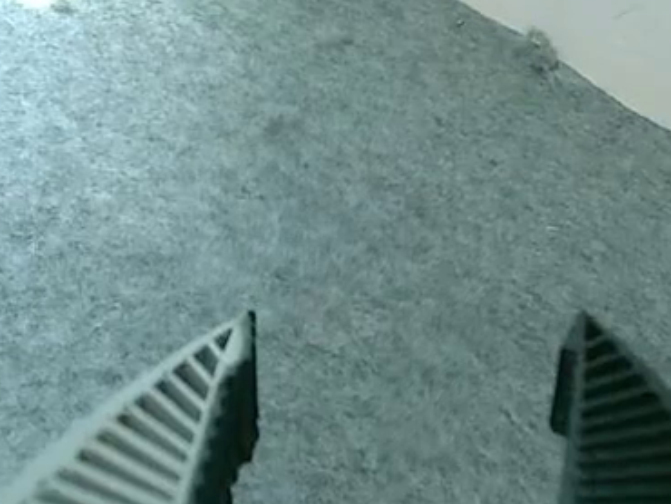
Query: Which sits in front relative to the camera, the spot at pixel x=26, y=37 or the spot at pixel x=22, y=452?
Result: The spot at pixel x=22, y=452.
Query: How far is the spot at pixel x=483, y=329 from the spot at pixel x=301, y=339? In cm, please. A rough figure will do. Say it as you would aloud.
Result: Eight centimetres.
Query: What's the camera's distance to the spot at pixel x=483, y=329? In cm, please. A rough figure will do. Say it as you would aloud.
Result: Thirty-four centimetres.
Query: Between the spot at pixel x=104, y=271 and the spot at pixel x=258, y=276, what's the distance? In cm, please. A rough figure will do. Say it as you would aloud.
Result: Six centimetres.
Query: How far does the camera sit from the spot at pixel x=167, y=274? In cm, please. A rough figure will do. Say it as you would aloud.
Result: Thirty-two centimetres.
